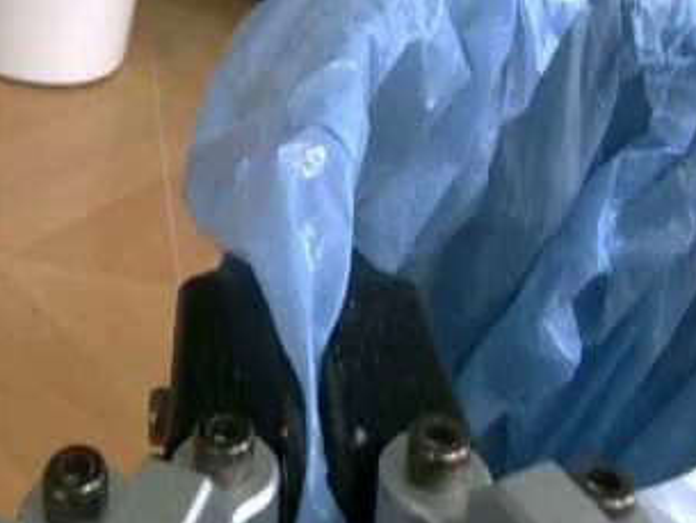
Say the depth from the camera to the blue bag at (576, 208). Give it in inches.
8.0
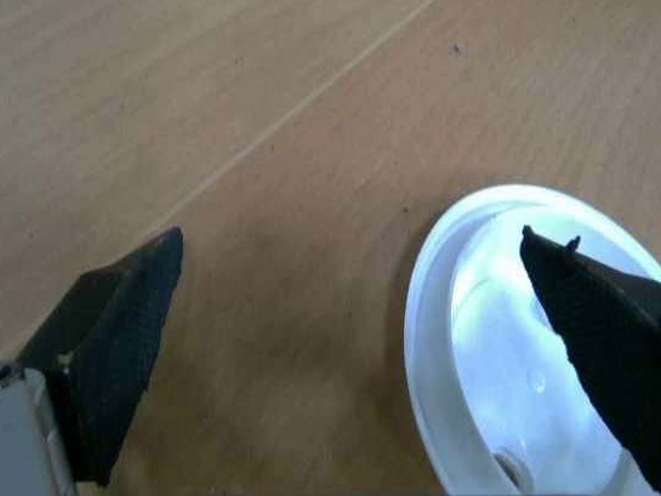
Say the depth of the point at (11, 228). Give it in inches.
5.2
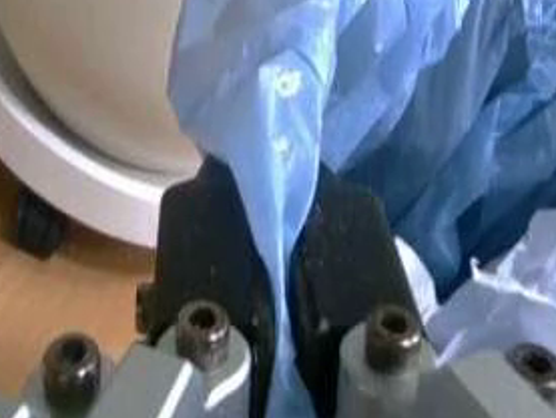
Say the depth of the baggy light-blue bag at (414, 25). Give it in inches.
6.9
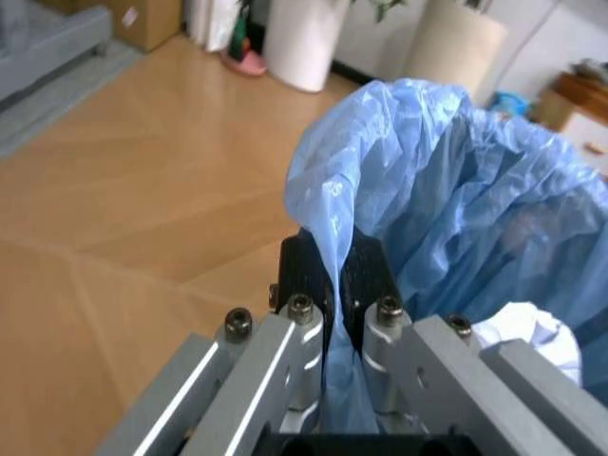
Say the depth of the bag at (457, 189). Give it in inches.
7.3
